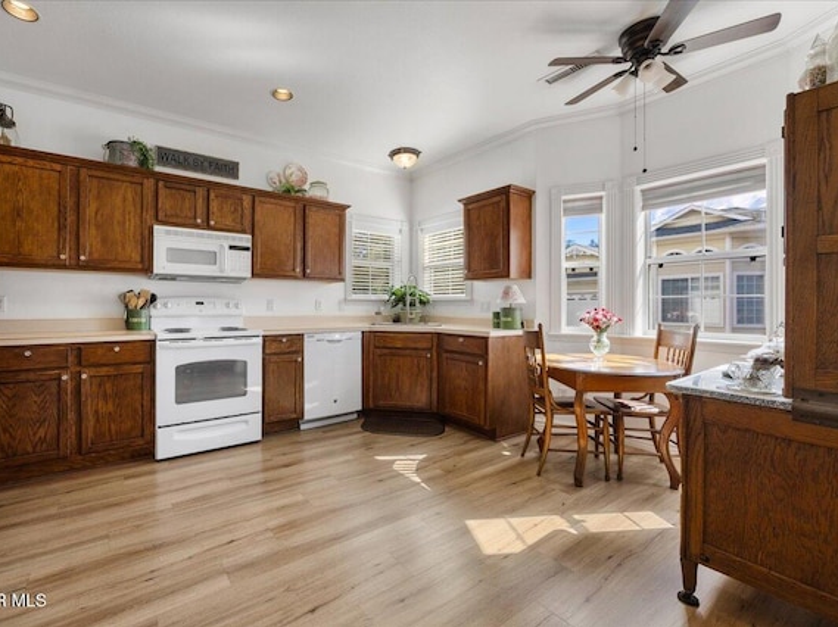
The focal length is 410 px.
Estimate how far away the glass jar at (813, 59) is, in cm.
137.7
